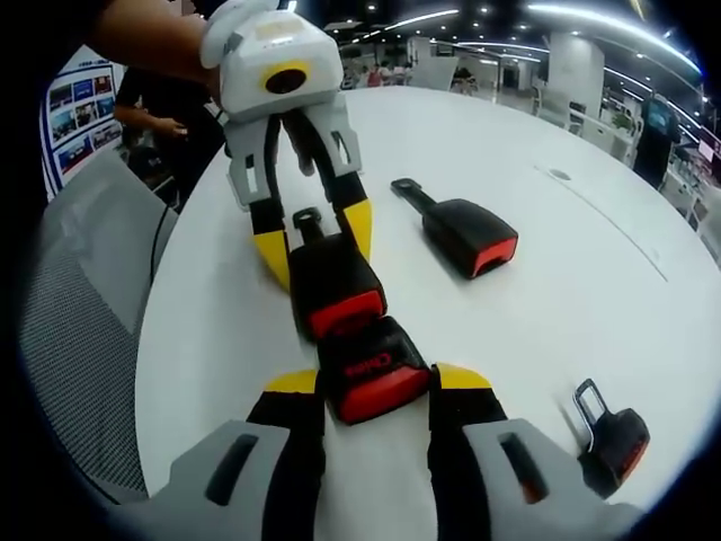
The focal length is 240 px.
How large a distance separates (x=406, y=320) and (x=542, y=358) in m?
0.10

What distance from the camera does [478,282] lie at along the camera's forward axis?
0.16 m

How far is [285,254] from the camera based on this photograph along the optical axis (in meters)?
0.16

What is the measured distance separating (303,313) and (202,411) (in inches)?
4.05

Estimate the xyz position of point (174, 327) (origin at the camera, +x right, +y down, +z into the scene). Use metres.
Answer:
(-0.172, 0.053, 0.156)

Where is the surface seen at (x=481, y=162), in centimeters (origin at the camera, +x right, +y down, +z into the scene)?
(17.7, -16.2, 31.2)

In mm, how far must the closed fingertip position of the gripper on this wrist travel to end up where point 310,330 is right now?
45

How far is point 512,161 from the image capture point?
1.035 feet

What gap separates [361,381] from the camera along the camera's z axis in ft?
0.34

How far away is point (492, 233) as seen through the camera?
0.509 ft

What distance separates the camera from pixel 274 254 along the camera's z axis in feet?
0.53

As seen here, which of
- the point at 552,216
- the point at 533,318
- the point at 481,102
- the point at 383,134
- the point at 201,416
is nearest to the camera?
the point at 201,416

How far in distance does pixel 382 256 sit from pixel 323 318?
8.2 centimetres

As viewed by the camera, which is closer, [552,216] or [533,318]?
[533,318]

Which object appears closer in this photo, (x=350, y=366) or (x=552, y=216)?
(x=350, y=366)

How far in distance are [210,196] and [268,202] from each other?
290mm

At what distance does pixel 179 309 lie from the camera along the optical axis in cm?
17.0

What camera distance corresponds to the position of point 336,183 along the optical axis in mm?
162

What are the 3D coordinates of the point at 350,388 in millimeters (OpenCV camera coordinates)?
(-7, 55, 100)

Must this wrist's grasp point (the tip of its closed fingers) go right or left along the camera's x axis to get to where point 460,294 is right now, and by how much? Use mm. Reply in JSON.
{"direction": "right", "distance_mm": 61}

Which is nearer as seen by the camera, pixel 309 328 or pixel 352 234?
pixel 309 328

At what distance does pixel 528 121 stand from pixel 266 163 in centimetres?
85.9

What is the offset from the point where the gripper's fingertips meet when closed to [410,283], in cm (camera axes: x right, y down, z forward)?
(2.7, -5.1, 4.3)

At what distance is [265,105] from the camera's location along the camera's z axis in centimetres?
10.4

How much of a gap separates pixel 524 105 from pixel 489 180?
4.94 metres

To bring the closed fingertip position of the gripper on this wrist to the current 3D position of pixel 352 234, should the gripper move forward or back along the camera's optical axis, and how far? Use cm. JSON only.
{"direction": "forward", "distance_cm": 5.0}

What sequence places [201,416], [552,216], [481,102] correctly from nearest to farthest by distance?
[201,416] < [552,216] < [481,102]
